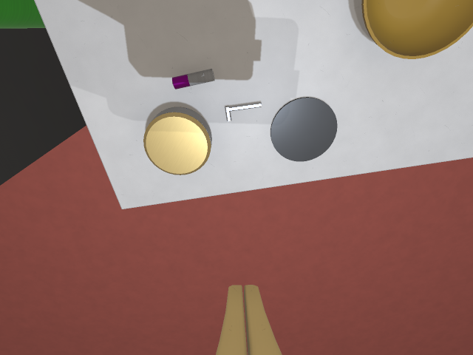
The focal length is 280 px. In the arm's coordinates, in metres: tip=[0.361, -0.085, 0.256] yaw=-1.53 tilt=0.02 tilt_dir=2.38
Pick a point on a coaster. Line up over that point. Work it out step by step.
Coaster: at (304, 129)
Where the gripper would land: (233, 116)
Error right in the image ~ 0.096 m
Error up in the image ~ -0.014 m
Image right, in the arm's axes = (cos(yaw), sin(yaw)) = (cos(-1.53), sin(-1.53)) = (0.041, -0.999)
Image up, in the arm's axes = (-sin(yaw), cos(yaw)) = (0.999, 0.041)
Move = error right * image right + error up * image up = 0.096 * (0.041, -0.999) + (-0.014) * (0.999, 0.041) = (-0.010, -0.096) m
Target = tip + move = (0.361, -0.085) + (-0.010, -0.096) = (0.351, -0.181) m
Distance to move = sqrt((-0.010)**2 + (-0.096)**2) = 0.097 m
Lined up to begin with (within 0.02 m)? 0.097 >= 0.02, so no
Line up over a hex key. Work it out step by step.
Hex key: at (240, 108)
Where the gripper would land: (233, 116)
Error right in the image ~ 0.009 m
Error up in the image ~ 0.013 m
Image right, in the arm's axes = (cos(yaw), sin(yaw)) = (cos(-1.53), sin(-1.53)) = (0.041, -0.999)
Image up, in the arm's axes = (-sin(yaw), cos(yaw)) = (0.999, 0.041)
Move = error right * image right + error up * image up = 0.009 * (0.041, -0.999) + 0.013 * (0.999, 0.041) = (0.013, -0.008) m
Target = tip + move = (0.361, -0.085) + (0.013, -0.008) = (0.374, -0.093) m
Distance to move = sqrt(0.013**2 + (-0.008)**2) = 0.015 m
Lined up to begin with (within 0.02 m)? 0.015 < 0.02, so yes
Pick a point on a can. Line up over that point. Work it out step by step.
Can: at (178, 140)
Where the gripper would land: (233, 116)
Error right in the image ~ -0.069 m
Error up in the image ~ -0.023 m
Image right, in the arm's axes = (cos(yaw), sin(yaw)) = (cos(-1.53), sin(-1.53)) = (0.041, -0.999)
Image up, in the arm's axes = (-sin(yaw), cos(yaw)) = (0.999, 0.041)
Move = error right * image right + error up * image up = -0.069 * (0.041, -0.999) + (-0.023) * (0.999, 0.041) = (-0.026, 0.068) m
Target = tip + move = (0.361, -0.085) + (-0.026, 0.068) = (0.335, -0.017) m
Distance to move = sqrt((-0.026)**2 + 0.068**2) = 0.073 m
Lined up to begin with (within 0.02 m)? 0.073 >= 0.02, so no
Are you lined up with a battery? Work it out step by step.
Battery: at (193, 78)
Where the gripper would land: (233, 116)
Error right in the image ~ -0.050 m
Error up in the image ~ 0.048 m
Image right, in the arm's axes = (cos(yaw), sin(yaw)) = (cos(-1.53), sin(-1.53)) = (0.041, -0.999)
Image up, in the arm's axes = (-sin(yaw), cos(yaw)) = (0.999, 0.041)
Move = error right * image right + error up * image up = -0.050 * (0.041, -0.999) + 0.048 * (0.999, 0.041) = (0.046, 0.052) m
Target = tip + move = (0.361, -0.085) + (0.046, 0.052) = (0.407, -0.033) m
Distance to move = sqrt(0.046**2 + 0.052**2) = 0.069 m
Lined up (within 0.02 m)? 0.069 >= 0.02, so no
